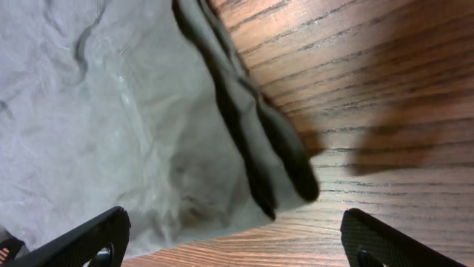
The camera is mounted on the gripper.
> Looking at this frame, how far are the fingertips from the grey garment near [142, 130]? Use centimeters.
8.6 centimetres.
